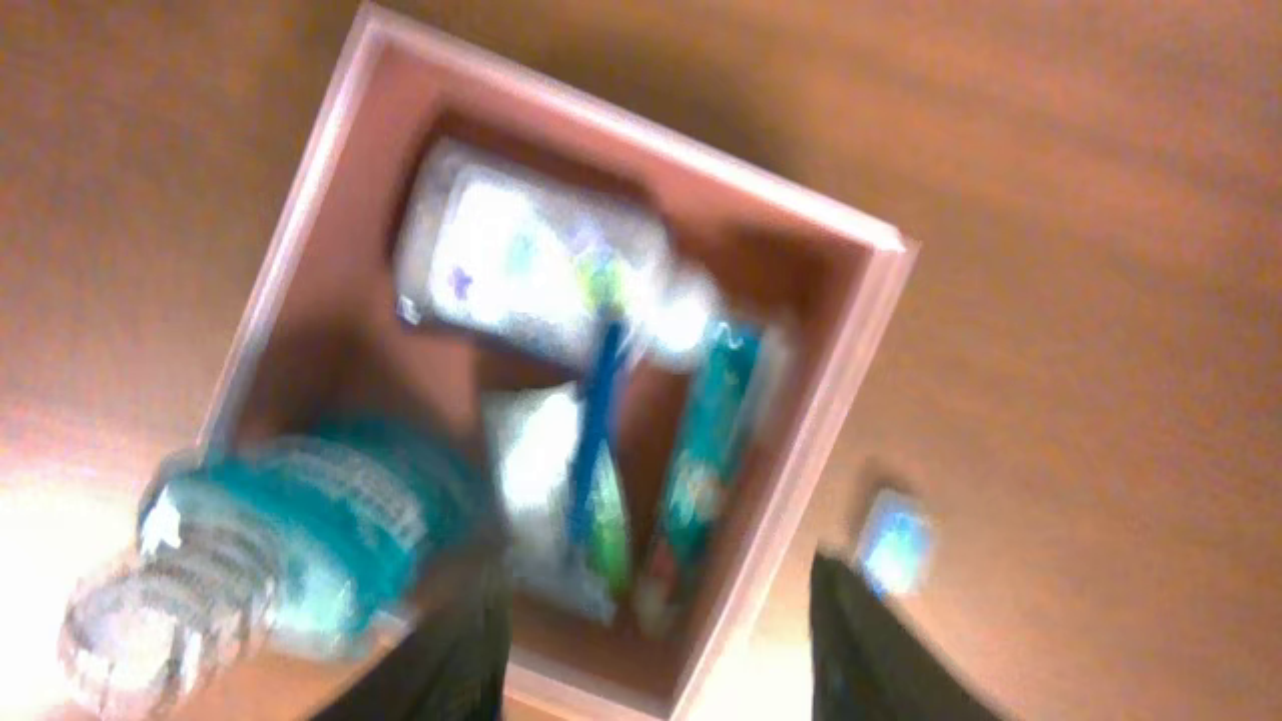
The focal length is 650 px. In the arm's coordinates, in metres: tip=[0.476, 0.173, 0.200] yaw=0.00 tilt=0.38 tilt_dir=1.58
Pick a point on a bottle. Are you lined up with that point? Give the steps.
Bottle: at (531, 253)
Where the gripper would land: (638, 412)
Gap right in the picture ≈ -0.042 m
Gap up in the picture ≈ 0.068 m
Picture right, in the arm's axes = (cos(yaw), sin(yaw)) = (cos(0.00), sin(0.00)) = (1.000, 0.000)
Picture up, in the arm's axes = (-sin(yaw), cos(yaw)) = (0.000, 1.000)
Move = gap right × picture right + gap up × picture up = -0.042 × (1.000, 0.000) + 0.068 × (0.000, 1.000) = (-0.042, 0.068) m
Goal = tip + move = (0.476, 0.173) + (-0.042, 0.068) = (0.434, 0.241) m
Length of the move = √((-0.042)² + 0.068²) = 0.080 m
Lined up (within 0.02 m)? 0.080 ≥ 0.02, so no
